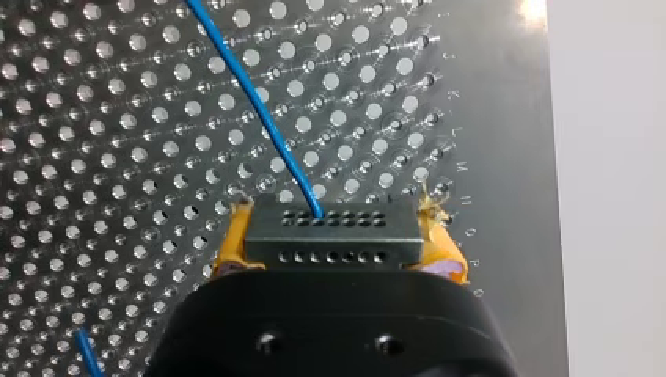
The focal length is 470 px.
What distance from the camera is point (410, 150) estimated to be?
0.942 ft

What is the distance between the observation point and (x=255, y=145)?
0.912 feet

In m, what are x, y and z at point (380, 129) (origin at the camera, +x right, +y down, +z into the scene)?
(0.027, -0.042, 0.279)

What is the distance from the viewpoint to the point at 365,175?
291 millimetres

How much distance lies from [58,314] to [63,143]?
12.1 cm

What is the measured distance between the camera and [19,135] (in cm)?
28.3

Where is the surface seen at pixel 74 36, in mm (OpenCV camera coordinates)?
(-145, -91, 264)

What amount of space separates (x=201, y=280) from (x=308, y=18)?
0.17 meters

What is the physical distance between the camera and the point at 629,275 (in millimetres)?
319

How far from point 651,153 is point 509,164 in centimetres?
9.0

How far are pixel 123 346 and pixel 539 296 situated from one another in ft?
0.93

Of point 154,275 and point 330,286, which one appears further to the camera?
point 154,275

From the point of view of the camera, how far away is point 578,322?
331mm

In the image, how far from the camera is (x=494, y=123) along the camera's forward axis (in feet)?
0.92

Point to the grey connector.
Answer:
(333, 237)

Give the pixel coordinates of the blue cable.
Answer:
(255,99)

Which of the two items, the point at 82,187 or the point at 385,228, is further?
the point at 82,187

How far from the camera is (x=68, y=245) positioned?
1.003ft

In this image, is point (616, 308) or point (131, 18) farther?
point (616, 308)
